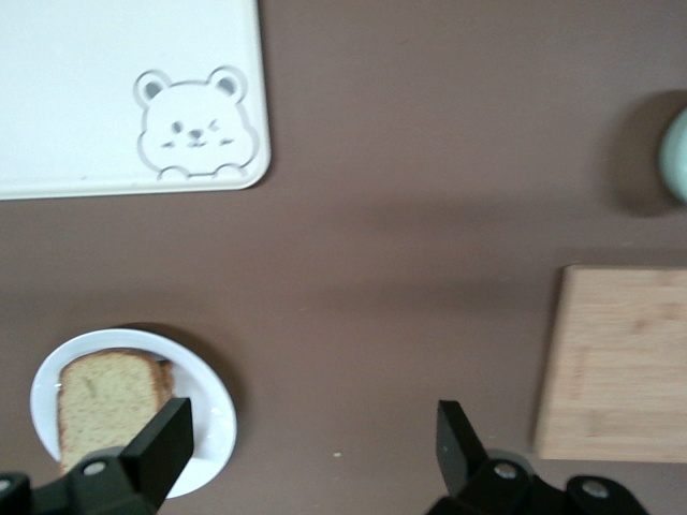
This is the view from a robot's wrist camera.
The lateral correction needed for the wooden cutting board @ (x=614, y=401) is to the right.
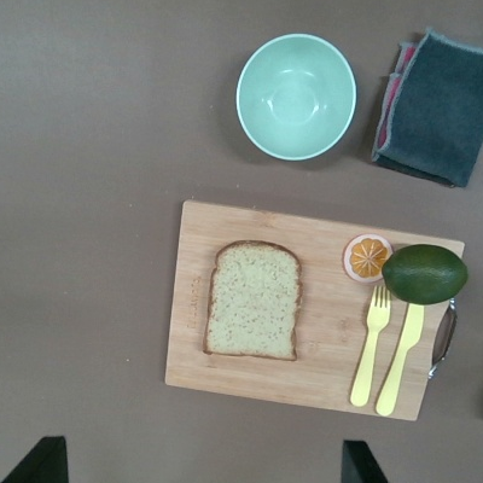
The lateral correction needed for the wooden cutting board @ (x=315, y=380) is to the right.
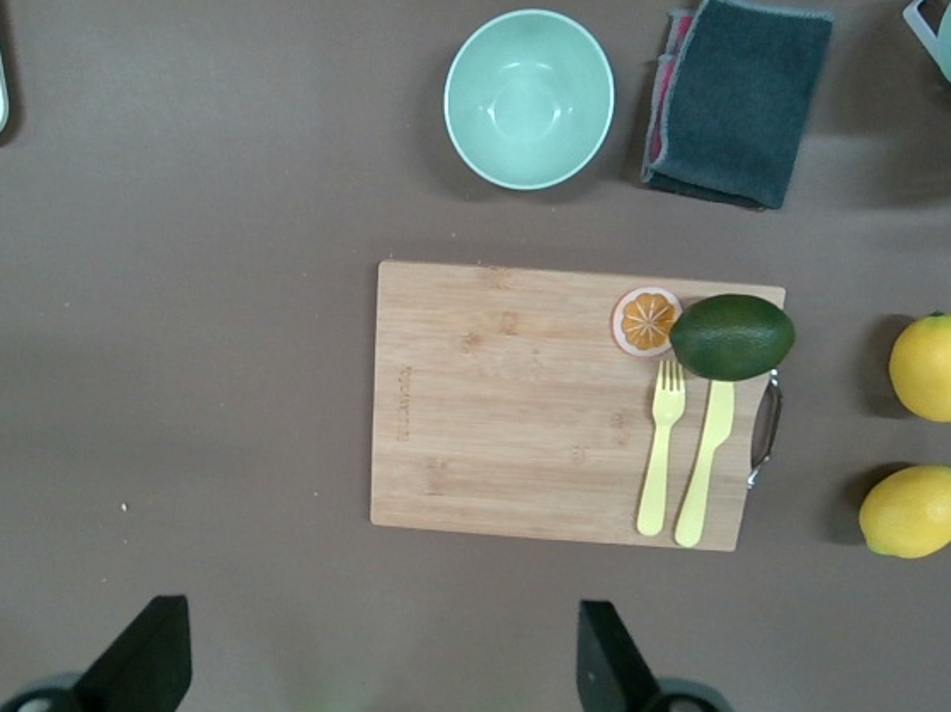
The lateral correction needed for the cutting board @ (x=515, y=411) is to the right.
